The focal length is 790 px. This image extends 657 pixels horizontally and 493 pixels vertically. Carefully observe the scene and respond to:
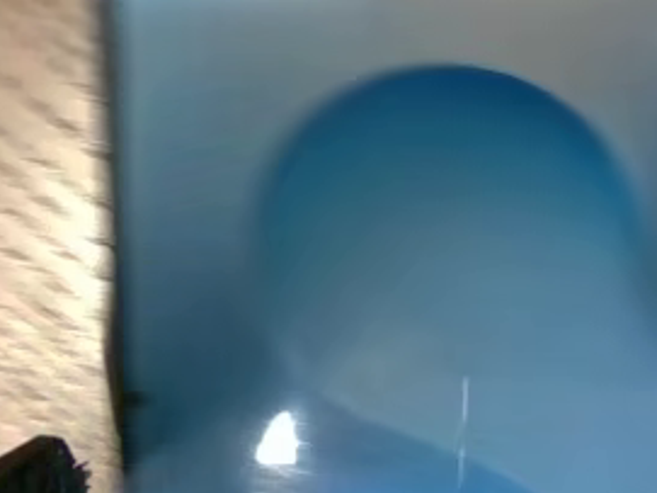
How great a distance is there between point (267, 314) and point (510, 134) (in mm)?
38

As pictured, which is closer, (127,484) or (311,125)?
(311,125)

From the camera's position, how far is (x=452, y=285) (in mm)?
97

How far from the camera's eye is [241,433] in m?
0.111

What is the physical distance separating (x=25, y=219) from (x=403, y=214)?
47 mm

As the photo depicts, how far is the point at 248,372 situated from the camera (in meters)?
0.106

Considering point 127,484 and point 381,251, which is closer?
point 381,251

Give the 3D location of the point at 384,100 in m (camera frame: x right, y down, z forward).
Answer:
(0.007, -0.016, 0.089)

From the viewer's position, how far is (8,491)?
0.086m

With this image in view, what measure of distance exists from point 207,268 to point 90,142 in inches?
0.80

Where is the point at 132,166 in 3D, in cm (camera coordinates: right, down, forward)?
(-2.3, -1.0, 9.7)

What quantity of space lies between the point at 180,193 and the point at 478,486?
56 mm

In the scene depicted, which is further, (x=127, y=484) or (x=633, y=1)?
(x=127, y=484)

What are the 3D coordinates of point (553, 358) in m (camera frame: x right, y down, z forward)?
(0.029, 0.014, 0.099)

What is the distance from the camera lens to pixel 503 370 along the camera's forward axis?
0.330 ft

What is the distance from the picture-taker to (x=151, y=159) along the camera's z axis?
9.6 centimetres

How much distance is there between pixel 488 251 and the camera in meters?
0.094

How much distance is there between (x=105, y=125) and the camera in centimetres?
9.5

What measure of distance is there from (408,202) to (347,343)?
2.1cm

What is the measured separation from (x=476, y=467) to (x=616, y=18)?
0.062 metres

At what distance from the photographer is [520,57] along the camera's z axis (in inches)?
3.32
